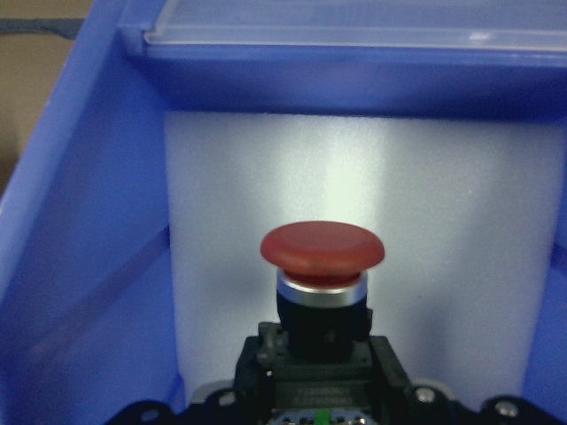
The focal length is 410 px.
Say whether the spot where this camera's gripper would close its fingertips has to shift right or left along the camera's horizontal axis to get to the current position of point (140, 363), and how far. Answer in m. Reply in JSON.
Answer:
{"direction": "left", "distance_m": 0.072}

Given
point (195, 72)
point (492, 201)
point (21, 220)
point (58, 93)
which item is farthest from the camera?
point (492, 201)

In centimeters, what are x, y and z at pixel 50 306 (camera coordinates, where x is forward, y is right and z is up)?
(11.0, -6.3, -2.5)

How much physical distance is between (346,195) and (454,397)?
9.8 centimetres

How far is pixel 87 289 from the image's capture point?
128mm

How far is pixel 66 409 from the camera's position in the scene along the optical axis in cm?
12.0

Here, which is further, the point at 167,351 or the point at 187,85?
the point at 167,351

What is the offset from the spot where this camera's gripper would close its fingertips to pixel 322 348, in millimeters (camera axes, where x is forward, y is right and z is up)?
(-28, 0, 14)

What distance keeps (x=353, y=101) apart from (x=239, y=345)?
0.433 ft

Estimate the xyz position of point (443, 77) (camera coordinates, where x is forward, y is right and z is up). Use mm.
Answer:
(144, 55, 47)

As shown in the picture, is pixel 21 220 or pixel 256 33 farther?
pixel 256 33

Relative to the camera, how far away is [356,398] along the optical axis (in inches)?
4.99

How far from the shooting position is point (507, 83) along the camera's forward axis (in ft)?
0.480

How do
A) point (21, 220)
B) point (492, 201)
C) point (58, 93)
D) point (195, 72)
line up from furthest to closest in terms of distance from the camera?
point (492, 201)
point (195, 72)
point (58, 93)
point (21, 220)

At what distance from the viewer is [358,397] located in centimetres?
12.7

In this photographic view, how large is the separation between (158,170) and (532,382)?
0.200m

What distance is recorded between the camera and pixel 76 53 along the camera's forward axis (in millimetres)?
130

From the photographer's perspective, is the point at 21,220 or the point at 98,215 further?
the point at 98,215

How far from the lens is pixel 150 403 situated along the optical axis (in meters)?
0.109

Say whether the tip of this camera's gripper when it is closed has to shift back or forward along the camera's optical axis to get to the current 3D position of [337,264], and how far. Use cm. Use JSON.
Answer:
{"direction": "back", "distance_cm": 3.3}

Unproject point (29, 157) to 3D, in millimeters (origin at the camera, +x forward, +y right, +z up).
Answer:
(111, -69, 15)

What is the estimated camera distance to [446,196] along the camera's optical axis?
18.3 centimetres

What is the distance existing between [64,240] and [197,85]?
0.077m

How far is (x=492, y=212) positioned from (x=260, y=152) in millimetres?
107

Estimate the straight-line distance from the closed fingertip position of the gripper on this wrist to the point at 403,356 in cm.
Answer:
6.7

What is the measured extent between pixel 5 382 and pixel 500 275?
19.1cm

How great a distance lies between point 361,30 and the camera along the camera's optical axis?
0.137m
